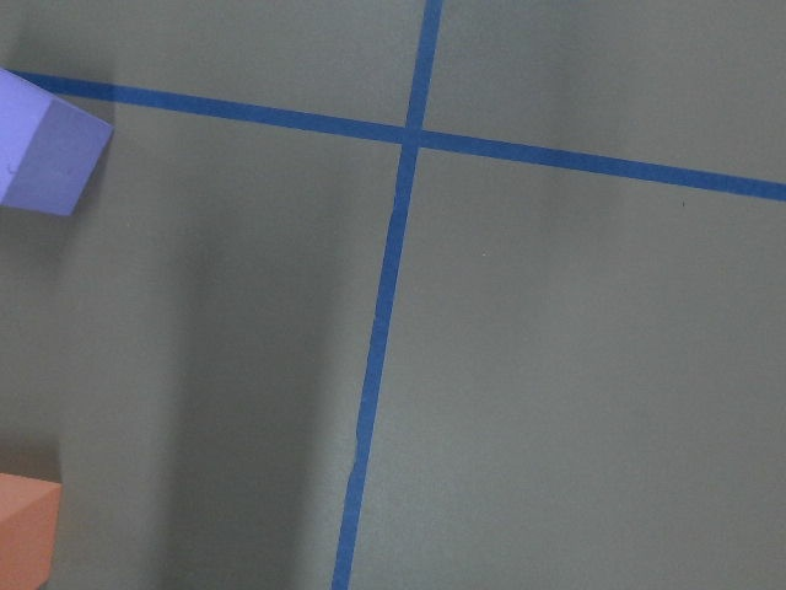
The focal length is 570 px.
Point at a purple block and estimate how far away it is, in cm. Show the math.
Location: (53, 141)
Opposite edges: (5, 204), (57, 97)
Apparent size = sqrt((57 - 5)^2 + (204 - 97)^2) = 119 px
Physical size: about 6.1 cm
Distance = focal length * physical size / apparent size = 570 * 6.1 / 119 = 29.2 cm
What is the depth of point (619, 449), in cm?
34.1
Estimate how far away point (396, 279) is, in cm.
34.1
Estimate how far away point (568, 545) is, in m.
0.344
